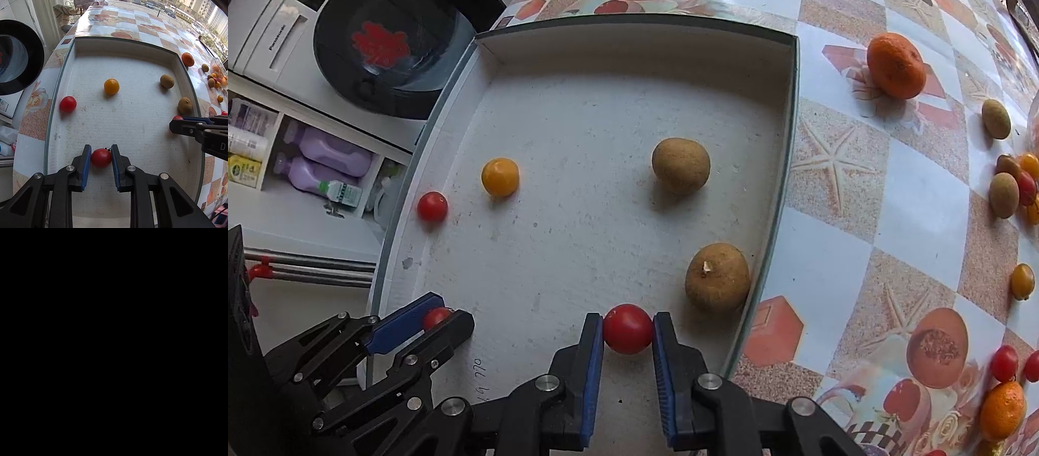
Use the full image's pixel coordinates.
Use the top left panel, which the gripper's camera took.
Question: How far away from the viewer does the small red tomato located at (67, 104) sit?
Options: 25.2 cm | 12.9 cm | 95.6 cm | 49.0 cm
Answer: 12.9 cm

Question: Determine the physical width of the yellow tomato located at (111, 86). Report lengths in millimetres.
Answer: 22 mm.

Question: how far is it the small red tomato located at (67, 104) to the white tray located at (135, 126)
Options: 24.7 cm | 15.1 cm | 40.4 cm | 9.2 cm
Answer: 9.2 cm

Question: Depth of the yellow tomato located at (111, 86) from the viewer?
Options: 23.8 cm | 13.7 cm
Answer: 13.7 cm

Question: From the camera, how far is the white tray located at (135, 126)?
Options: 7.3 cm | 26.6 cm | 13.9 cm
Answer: 13.9 cm

